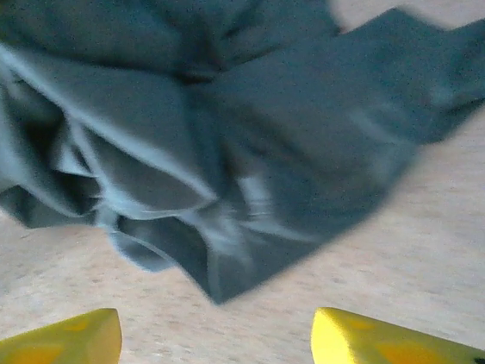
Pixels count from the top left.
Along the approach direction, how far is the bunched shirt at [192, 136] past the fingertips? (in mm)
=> 131
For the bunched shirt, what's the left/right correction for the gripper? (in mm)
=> left 13
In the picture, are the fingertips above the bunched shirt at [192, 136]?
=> no
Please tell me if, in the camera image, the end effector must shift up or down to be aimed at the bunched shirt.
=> up
